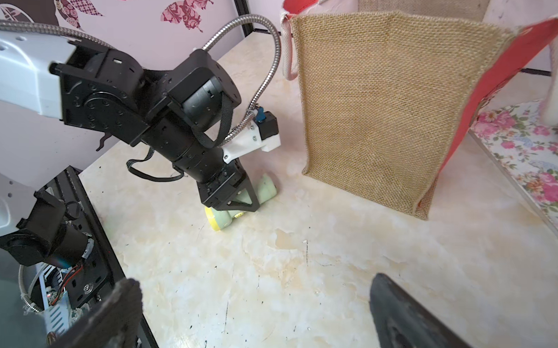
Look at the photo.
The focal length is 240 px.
I'm trying to figure out if the spot at pixel (151, 63) or the spot at pixel (281, 173) is closer to the camera. Which? Answer in a sentence.
The spot at pixel (281, 173) is closest.
Which has the lower depth value, the spot at pixel (87, 334) or the spot at pixel (375, 159)? Answer in a sentence.
The spot at pixel (87, 334) is in front.
Could you figure out which of the spot at pixel (513, 310) and the spot at pixel (303, 200) is farther away? Answer in a sentence.
The spot at pixel (303, 200) lies farther out.
